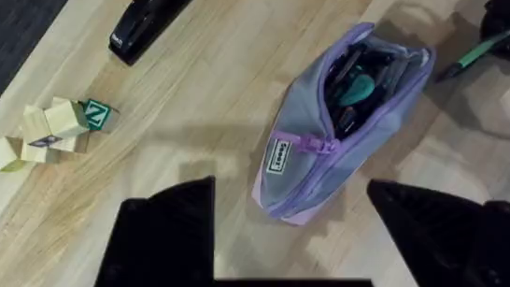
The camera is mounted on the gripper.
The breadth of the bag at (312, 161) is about 10.5 cm.
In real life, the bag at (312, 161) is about 22.1 cm long.
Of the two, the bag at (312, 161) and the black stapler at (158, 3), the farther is the black stapler.
